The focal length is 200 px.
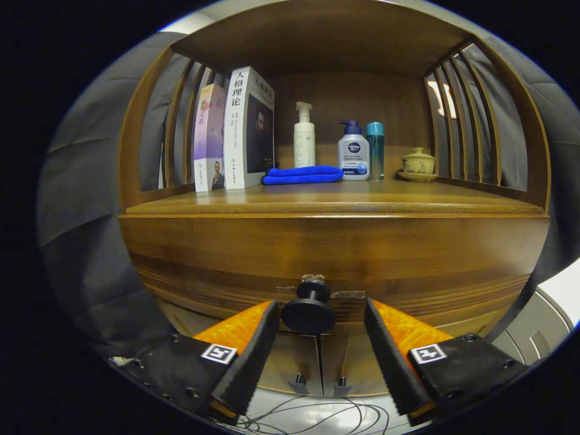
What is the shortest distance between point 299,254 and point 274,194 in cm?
8.6

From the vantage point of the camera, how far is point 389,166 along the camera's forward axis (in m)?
0.419

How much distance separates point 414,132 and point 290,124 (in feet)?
1.024

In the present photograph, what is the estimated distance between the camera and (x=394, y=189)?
21.7 cm

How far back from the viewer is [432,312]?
0.133m

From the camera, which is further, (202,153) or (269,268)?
(202,153)

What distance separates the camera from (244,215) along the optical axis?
15.6 cm

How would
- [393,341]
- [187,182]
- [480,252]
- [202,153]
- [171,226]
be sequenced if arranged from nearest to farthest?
[393,341] → [480,252] → [171,226] → [202,153] → [187,182]

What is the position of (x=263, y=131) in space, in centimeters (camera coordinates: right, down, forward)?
(-6.1, -19.6, 36.0)

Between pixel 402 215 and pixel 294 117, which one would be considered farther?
pixel 294 117

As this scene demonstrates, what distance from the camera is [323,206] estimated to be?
14.2 centimetres

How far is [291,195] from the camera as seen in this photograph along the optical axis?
0.626 ft

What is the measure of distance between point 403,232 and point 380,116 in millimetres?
422

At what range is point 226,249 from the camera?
0.166 meters

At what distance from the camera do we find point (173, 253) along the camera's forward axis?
0.189 metres

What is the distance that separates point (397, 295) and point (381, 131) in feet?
1.125

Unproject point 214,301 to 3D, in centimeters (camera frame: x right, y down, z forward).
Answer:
(-8.6, 10.1, 18.6)
